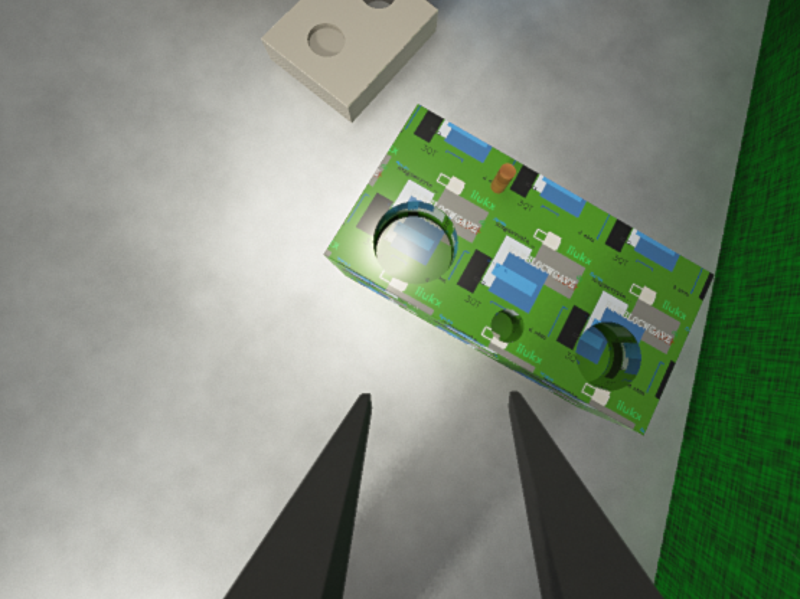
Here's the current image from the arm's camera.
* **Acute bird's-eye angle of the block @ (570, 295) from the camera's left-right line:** 30 deg
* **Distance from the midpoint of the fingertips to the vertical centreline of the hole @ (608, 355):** 3.7 inches
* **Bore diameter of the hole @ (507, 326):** 0.7 inches
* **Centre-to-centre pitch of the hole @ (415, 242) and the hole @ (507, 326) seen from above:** 2.4 inches
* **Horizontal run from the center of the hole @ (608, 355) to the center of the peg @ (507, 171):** 4.1 inches
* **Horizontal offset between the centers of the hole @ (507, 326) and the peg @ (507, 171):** 2.9 inches
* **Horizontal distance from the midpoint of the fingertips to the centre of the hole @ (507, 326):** 1.8 inches
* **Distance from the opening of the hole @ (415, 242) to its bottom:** 1.1 inches
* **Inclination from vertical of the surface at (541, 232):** 90 deg
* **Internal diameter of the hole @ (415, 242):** 1.7 inches
